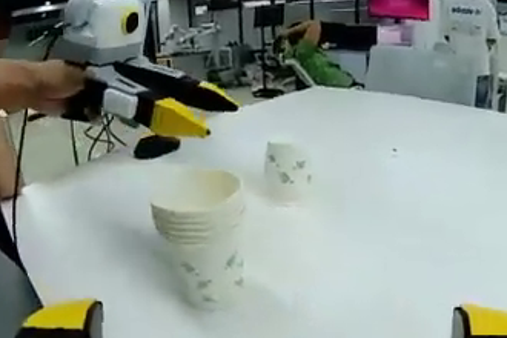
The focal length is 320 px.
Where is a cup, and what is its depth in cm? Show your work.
Position in the image: (289, 163)
Endpoints: (288, 143), (288, 203)
Size in the image = 203 - 143 = 60 px
Actual size ≈ 8.2 cm
Depth = focal length × actual size / size in the image = 320 × 8.2 / 60 = 43.7 cm
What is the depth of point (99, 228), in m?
0.38
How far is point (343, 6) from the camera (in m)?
5.10
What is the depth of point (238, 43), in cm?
533.0
